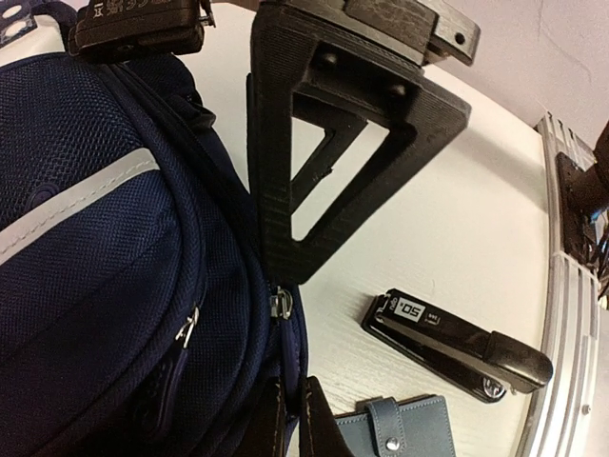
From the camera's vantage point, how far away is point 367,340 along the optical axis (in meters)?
0.234

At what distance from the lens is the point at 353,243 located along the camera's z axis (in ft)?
0.895

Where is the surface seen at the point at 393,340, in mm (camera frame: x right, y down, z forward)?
(74, 89, 228)

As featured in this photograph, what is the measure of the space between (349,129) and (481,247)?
0.720 feet

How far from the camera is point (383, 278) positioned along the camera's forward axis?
0.261 m

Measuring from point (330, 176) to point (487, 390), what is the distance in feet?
0.797

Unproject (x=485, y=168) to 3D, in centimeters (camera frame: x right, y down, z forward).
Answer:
(23.8, -6.8, 35.7)

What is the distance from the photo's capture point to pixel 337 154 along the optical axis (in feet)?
0.556

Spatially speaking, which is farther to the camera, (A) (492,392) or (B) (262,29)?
(A) (492,392)

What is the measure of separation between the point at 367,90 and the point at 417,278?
0.711 feet

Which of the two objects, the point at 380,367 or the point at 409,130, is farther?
the point at 380,367

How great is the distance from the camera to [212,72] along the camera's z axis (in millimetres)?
356

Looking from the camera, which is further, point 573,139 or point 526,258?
point 573,139

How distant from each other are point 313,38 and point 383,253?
0.226 metres

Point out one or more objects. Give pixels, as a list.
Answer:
- bag (95, 286)

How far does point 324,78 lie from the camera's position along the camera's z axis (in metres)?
0.082

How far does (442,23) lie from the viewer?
7.7cm

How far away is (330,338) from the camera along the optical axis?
0.755 feet
